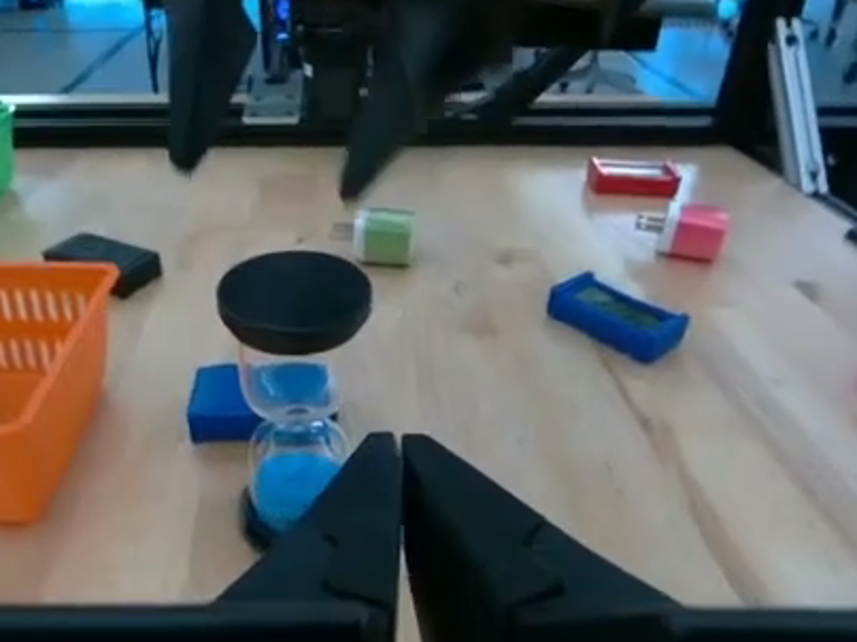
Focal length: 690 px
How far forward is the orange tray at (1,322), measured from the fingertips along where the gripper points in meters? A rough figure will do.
I'd say 0.20 m.
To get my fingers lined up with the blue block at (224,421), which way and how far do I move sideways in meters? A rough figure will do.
Looks like 0.05 m to the left.
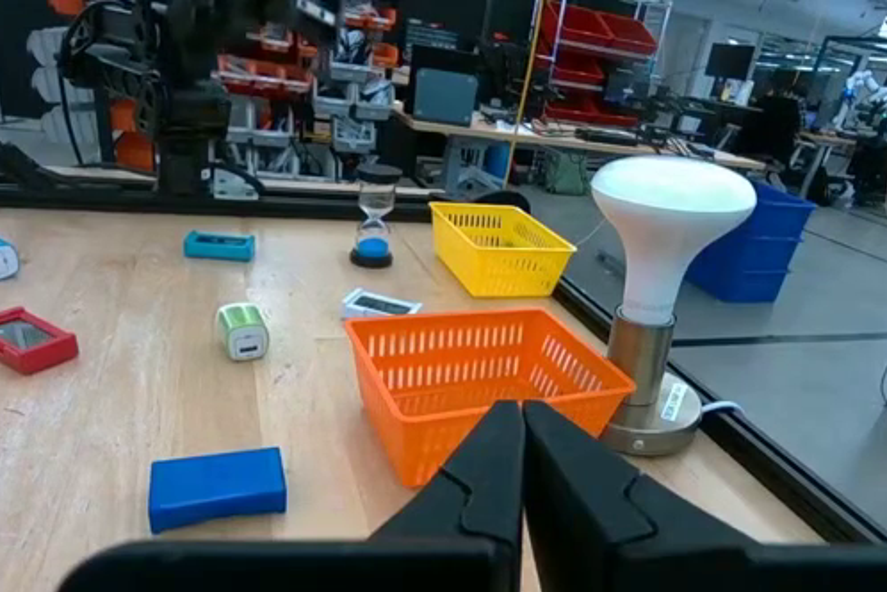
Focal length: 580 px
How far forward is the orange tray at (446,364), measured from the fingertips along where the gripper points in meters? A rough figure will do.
I'd say 0.27 m.
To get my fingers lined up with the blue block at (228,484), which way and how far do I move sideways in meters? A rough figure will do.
Looks like 0.12 m to the left.
